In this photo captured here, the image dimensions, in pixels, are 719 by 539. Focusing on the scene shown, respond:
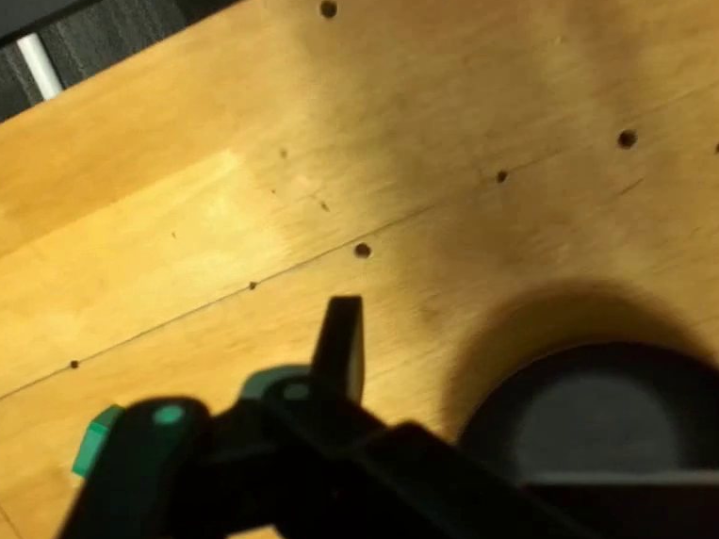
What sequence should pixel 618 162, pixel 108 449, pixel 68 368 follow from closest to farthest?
pixel 108 449 → pixel 618 162 → pixel 68 368

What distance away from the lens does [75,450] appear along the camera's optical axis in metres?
0.436

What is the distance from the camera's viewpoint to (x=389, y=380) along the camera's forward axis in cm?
39.1

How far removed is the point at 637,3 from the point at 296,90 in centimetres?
17.9

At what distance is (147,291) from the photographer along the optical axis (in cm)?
40.9

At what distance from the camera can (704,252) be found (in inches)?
13.72

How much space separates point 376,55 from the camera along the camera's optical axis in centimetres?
36.3

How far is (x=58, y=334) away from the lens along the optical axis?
16.69 inches

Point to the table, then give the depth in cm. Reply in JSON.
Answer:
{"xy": [107, 185], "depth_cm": 40.2}

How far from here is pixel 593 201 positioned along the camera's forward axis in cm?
35.5

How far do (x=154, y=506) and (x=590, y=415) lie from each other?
11.99 inches

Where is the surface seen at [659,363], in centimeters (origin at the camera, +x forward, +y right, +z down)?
(32.4, 14.6, 4.6)

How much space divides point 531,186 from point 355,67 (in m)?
0.111

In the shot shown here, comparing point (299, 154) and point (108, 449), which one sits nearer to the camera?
point (108, 449)

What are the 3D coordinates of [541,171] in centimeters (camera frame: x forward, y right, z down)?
(35.7, 9.6, -5.1)

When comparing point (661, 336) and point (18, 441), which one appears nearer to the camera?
point (661, 336)

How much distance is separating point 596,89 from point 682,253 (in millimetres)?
97

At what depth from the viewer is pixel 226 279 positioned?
1.310 feet
